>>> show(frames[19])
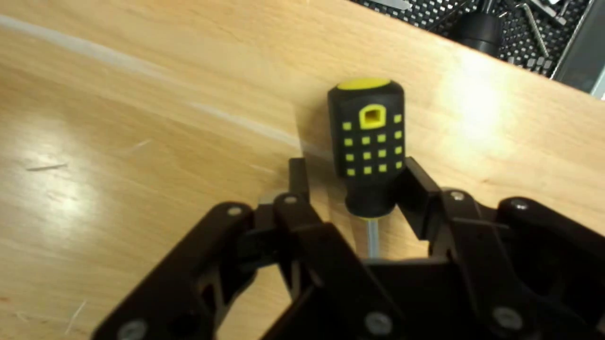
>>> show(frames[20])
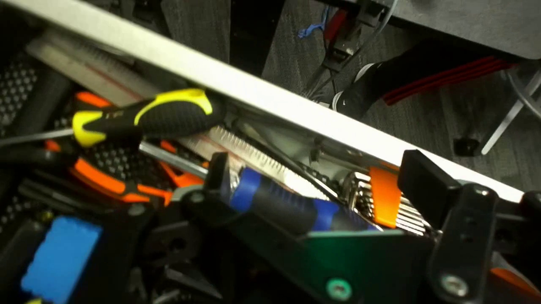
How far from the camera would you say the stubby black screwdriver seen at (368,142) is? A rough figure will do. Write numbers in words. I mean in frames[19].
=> fifteen centimetres
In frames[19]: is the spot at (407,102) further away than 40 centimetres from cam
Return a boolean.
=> false
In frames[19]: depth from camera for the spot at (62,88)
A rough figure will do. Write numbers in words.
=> eighteen centimetres
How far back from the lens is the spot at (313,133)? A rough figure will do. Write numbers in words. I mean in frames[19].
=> nineteen centimetres
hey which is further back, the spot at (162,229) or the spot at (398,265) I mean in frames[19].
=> the spot at (162,229)
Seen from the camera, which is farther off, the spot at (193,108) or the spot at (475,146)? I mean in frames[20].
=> the spot at (475,146)
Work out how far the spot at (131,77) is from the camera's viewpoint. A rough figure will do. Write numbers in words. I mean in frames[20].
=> twenty-three centimetres
